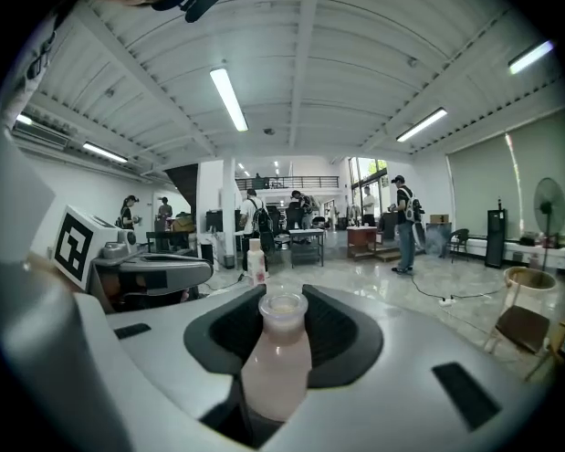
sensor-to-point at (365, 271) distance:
8.5 ft
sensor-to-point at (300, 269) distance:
9.9 ft
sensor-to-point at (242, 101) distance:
6.0 ft
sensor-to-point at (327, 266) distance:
10.2 ft
